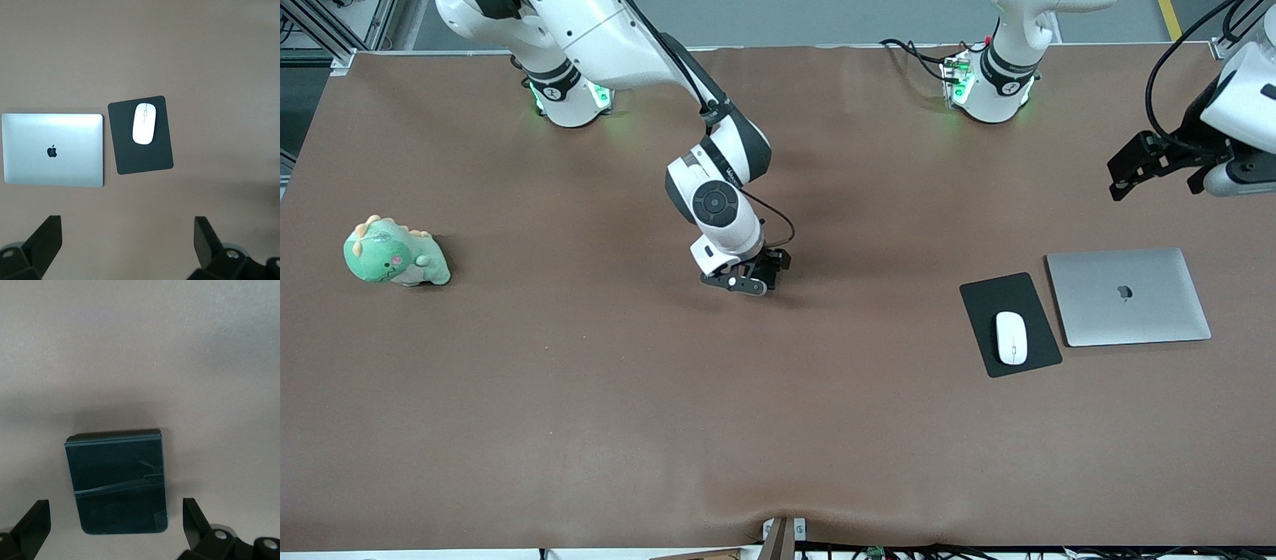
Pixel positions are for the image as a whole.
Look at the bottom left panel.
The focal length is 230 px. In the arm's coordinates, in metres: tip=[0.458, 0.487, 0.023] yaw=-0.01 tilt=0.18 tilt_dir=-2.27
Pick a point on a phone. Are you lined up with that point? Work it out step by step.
Phone: pixel (116, 481)
Spot straight below the gripper: (117, 500)
Offset right in the picture ≈ 0.000 m
Offset up in the picture ≈ 0.016 m
Picture right, in the arm's axes = (cos(yaw), sin(yaw)) = (cos(-0.01), sin(-0.01)) = (1.000, -0.010)
Picture up, in the arm's axes = (-sin(yaw), cos(yaw)) = (0.010, 1.000)
Move = offset right × picture right + offset up × picture up = 0.000 × (1.000, -0.010) + 0.016 × (0.010, 1.000) = (0.000, 0.016) m
Goal = tip + move = (0.458, 0.487) + (0.000, 0.016) = (0.458, 0.503) m
Distance to move = √(0.000² + 0.016²) = 0.016 m
Lined up (within 0.02 m)? 0.016 < 0.02, so yes
